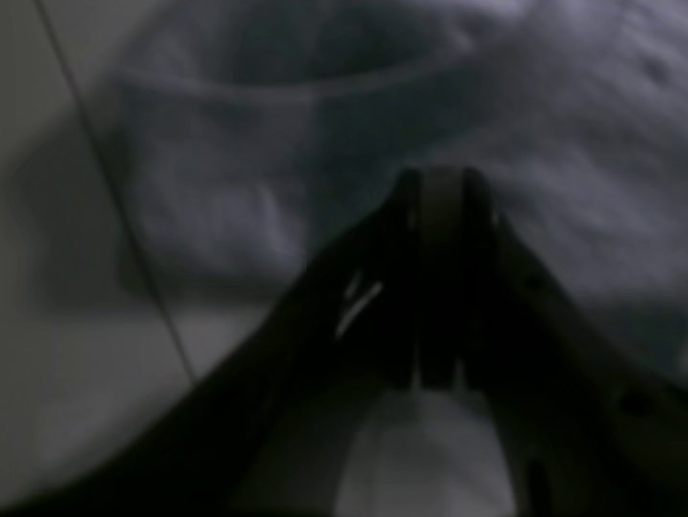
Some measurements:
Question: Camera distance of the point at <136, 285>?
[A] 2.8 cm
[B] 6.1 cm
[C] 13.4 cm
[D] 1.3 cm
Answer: C

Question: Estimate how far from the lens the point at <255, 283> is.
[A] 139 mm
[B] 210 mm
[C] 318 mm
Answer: A

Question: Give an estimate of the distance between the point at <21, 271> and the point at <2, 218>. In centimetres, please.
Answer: 1.3 cm

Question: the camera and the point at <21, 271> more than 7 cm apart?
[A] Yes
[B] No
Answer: A

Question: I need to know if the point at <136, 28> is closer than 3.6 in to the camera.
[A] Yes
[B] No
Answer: B

